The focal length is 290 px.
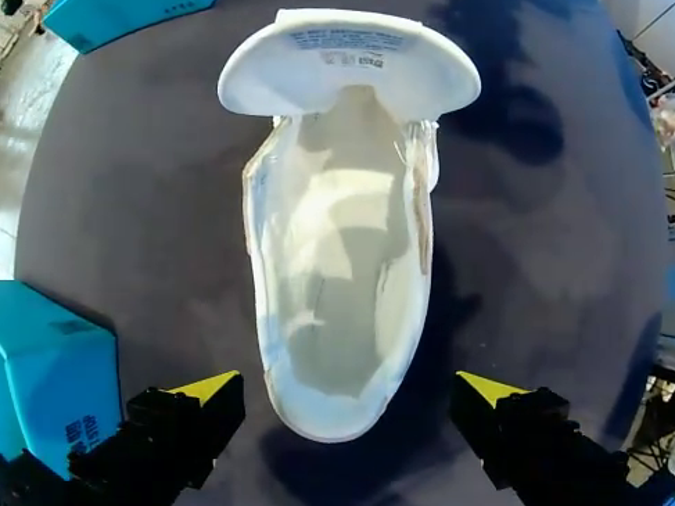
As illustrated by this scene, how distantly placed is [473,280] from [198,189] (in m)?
0.244

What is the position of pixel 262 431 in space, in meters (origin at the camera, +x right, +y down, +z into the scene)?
(-0.068, 0.156, 0.218)

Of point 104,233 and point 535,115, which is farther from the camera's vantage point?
point 104,233

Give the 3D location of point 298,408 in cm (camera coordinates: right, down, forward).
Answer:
(-1.6, 6.2, 10.6)

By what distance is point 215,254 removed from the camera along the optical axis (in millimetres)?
231

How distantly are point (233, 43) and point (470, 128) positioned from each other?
260 millimetres

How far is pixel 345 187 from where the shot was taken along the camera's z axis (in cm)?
21.9

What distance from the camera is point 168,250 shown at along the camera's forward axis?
0.234 metres

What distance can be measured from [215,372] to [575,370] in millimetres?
342

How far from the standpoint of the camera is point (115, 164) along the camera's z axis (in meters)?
0.247

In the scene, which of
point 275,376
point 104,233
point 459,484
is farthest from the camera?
point 104,233

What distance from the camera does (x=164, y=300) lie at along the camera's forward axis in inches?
9.13

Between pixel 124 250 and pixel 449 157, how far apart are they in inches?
12.47

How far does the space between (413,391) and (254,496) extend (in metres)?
0.203

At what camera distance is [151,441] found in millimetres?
50

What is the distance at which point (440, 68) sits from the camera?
2.63 inches

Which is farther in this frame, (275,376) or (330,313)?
(330,313)

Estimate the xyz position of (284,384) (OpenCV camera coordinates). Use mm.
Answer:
(-23, 57, 117)

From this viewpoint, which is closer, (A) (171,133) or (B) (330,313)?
(B) (330,313)

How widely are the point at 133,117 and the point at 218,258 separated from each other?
0.695ft

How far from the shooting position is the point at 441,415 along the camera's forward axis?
0.208m

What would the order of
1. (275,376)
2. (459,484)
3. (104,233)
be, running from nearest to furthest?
1. (275,376)
2. (459,484)
3. (104,233)

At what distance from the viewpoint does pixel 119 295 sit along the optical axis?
236 mm
